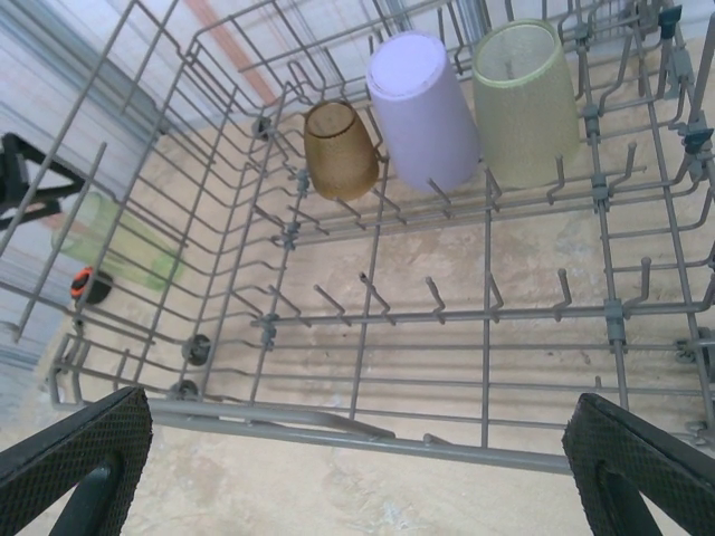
**So how far away from us is the spot at pixel (589, 340) in this picture?**
The depth is 13.3 inches.

**Which is nearest the camera out of the spot at pixel (713, 370) and the spot at pixel (652, 142)?**
the spot at pixel (713, 370)

**does the camera sit more than 10 inches from the spot at pixel (165, 484)
Answer yes or no.**
yes

